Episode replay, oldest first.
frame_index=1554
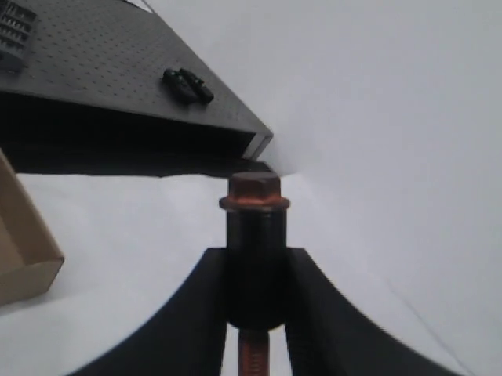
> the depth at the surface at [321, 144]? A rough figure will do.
0.79m
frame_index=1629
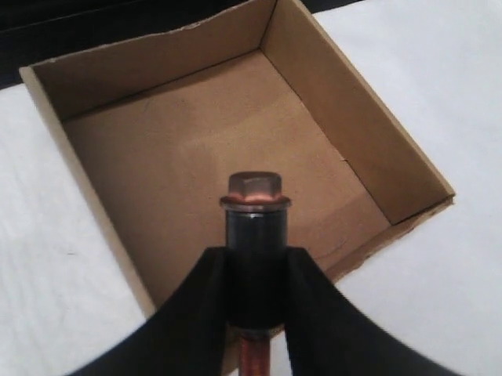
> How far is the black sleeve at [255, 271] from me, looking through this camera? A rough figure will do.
0.11m
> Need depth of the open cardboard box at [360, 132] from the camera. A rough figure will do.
0.21m
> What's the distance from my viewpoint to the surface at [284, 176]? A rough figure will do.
0.22m
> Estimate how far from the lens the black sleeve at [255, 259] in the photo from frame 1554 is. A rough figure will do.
0.11m
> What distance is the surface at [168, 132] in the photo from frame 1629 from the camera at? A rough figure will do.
0.21m
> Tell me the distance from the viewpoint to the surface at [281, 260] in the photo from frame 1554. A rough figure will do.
0.11m
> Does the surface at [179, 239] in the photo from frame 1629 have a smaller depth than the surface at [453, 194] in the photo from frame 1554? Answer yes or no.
yes
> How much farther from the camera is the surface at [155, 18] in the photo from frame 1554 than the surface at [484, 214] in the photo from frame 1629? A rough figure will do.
0.79m
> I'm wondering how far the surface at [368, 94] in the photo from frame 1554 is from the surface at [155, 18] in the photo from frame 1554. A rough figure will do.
0.61m
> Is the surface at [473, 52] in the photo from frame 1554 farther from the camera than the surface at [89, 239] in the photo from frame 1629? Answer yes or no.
yes
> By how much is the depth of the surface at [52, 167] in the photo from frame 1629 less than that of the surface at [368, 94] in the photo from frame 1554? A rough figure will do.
0.54m
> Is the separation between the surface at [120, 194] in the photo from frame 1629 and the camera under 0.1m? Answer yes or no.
no
